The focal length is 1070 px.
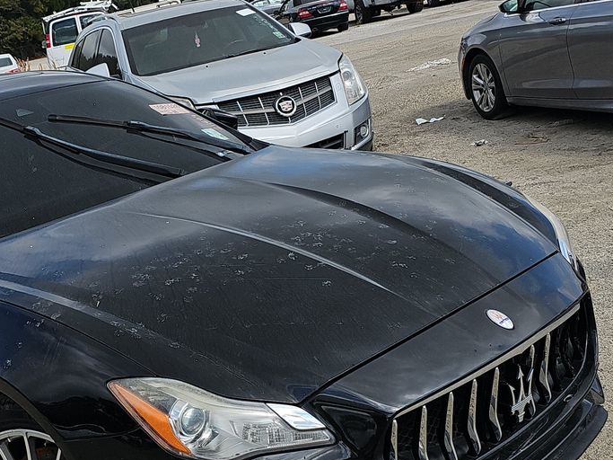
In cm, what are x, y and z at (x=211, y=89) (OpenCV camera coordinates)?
(-78, -114, 869)

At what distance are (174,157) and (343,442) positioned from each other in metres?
2.00

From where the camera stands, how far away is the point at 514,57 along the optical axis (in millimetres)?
10043

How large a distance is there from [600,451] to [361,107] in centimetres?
537

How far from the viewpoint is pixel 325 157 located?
4.47 meters

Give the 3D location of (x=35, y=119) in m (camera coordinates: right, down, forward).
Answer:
(-1.14, -0.46, 4.40)

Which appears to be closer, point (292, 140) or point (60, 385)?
point (60, 385)

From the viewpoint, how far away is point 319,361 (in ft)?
9.35

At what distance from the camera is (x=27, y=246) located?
3541 millimetres

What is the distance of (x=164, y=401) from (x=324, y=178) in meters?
1.59

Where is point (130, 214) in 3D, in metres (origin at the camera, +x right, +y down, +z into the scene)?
(-0.63, -0.06, 3.76)

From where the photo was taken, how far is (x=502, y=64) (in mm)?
10271

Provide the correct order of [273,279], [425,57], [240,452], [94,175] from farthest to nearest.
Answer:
1. [425,57]
2. [94,175]
3. [273,279]
4. [240,452]

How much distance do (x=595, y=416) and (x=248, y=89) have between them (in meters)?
5.57

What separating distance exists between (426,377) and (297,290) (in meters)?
0.48

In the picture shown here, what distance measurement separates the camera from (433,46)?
2025 cm

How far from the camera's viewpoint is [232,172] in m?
4.27

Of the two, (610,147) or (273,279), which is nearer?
(273,279)

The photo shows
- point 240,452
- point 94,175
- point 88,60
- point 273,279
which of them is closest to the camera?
point 240,452

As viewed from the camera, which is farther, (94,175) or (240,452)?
(94,175)

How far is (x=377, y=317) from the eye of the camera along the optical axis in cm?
302

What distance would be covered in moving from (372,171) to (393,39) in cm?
2073

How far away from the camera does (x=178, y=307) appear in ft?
9.91
